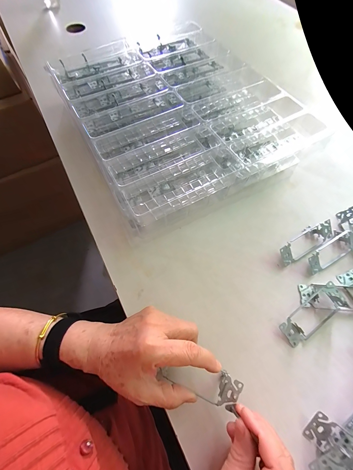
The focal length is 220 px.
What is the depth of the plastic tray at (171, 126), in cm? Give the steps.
Opposite edges: (128, 222), (325, 123)
Actual span ~ 42.9 cm
Span in pixels = sqrt((325 - 128)**2 + (222 - 123)**2) = 220 px
Distance = focal length * actual span / span in pixels = 220 * 42.9 / 220 = 42.9 cm
